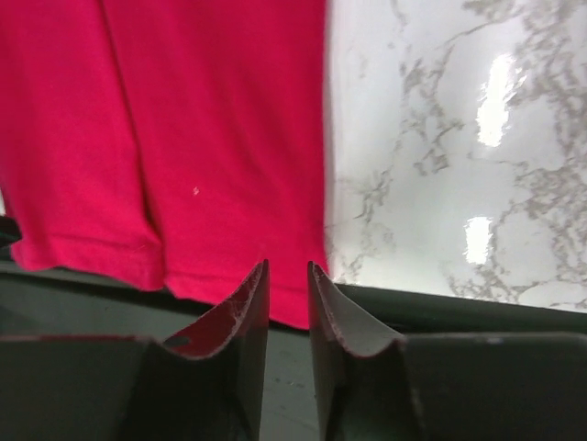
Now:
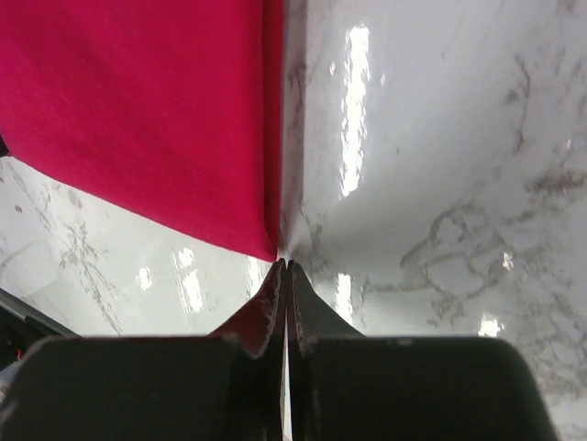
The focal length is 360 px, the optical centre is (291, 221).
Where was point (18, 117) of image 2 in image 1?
out of view
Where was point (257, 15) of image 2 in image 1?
moved
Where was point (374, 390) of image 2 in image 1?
on the gripper
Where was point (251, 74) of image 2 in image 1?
moved
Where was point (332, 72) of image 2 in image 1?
moved
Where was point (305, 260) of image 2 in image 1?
moved
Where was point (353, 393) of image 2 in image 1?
on the gripper
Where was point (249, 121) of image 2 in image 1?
moved
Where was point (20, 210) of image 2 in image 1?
out of view
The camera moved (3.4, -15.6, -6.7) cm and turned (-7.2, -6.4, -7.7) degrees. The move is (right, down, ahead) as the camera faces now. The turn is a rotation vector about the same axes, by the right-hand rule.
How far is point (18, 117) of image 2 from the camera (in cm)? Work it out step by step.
In image 1: out of view, so can't triangulate
Depth by eye ≈ 19.4 cm
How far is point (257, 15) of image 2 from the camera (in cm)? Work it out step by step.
In image 1: it moved, so can't triangulate
Depth by eye ≈ 10.4 cm
